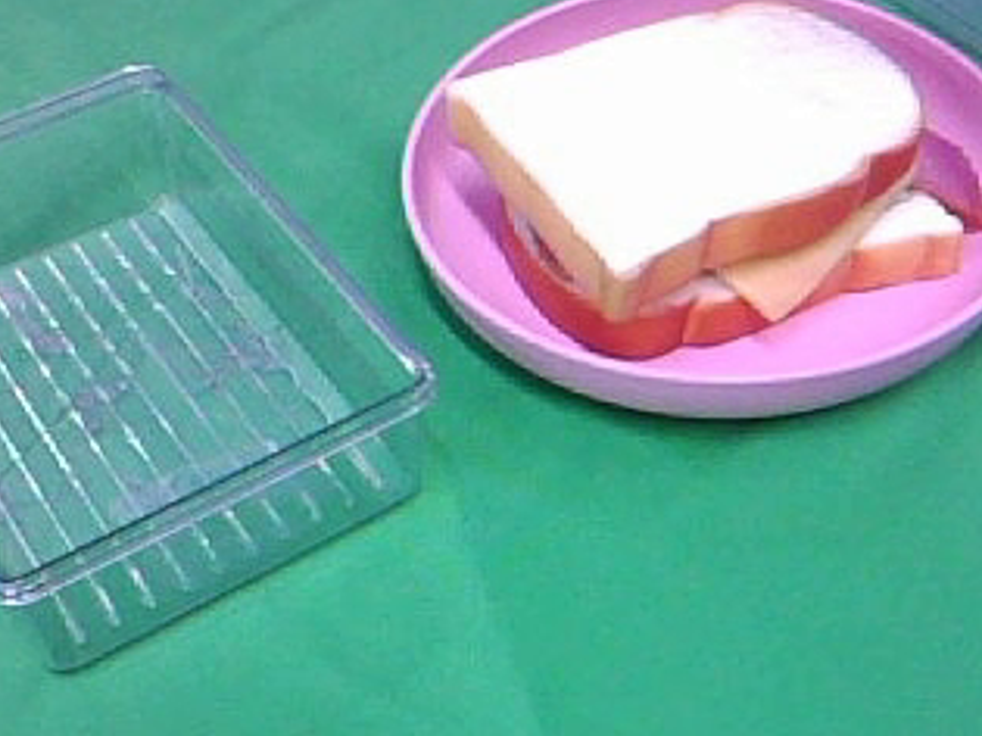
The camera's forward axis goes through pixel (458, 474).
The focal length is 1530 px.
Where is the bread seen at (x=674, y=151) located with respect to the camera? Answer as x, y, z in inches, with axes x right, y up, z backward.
(2.7, 4.0, -19.2)
